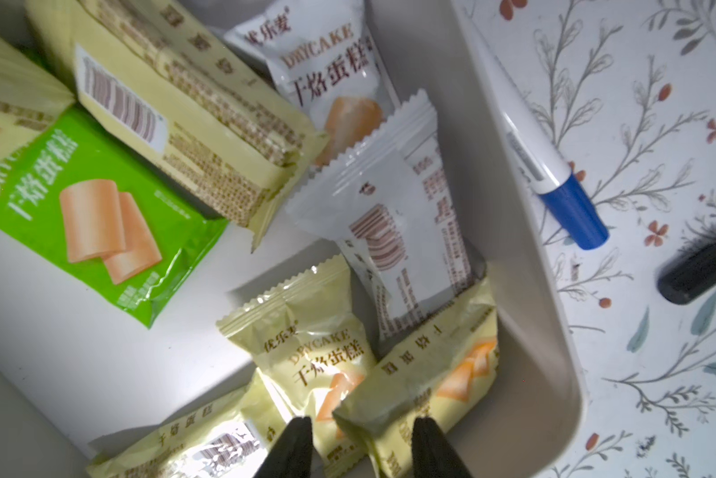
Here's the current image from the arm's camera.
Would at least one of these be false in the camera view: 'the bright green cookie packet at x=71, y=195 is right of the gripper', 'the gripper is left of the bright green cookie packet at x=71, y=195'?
yes
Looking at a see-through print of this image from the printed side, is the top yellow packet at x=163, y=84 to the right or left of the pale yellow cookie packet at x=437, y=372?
left
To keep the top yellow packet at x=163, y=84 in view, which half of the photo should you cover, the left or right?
right
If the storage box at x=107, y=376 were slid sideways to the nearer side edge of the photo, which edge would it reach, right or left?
left
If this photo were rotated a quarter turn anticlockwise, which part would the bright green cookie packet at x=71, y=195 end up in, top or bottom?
bottom
